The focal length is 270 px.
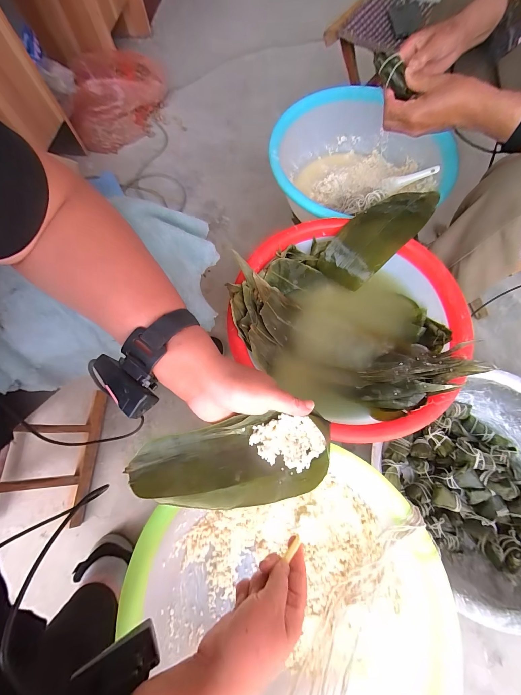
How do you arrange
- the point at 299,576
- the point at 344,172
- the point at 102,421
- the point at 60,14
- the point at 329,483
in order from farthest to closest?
the point at 60,14 → the point at 102,421 → the point at 344,172 → the point at 329,483 → the point at 299,576

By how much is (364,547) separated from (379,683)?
137mm

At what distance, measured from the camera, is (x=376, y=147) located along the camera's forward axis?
2.067 ft

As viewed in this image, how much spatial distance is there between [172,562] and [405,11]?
1.335 metres

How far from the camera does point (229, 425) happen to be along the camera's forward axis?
0.968 ft

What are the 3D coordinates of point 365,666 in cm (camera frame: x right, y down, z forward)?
(12.8, 39.1, 32.8)

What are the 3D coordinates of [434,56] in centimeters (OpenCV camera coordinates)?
(26.2, -44.0, 40.4)

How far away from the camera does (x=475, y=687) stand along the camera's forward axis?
0.519 meters

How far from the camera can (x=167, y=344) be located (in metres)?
0.247

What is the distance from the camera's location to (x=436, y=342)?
1.417 ft

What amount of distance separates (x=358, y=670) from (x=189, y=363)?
1.408 feet

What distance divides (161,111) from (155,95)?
54 millimetres

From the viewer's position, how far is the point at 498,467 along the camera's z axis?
21.93 inches

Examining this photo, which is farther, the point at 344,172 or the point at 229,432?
the point at 344,172

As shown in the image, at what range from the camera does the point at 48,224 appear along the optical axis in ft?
0.763

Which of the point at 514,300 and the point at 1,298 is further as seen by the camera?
the point at 514,300

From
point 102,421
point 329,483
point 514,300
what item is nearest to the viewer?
point 329,483

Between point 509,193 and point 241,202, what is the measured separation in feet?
2.708

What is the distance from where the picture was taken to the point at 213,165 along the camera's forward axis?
1.039 metres

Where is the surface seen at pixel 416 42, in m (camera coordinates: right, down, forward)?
(0.238, -0.463, 0.407)

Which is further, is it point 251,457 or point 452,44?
point 452,44

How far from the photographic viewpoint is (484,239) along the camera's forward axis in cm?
38.5

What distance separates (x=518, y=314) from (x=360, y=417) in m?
0.692
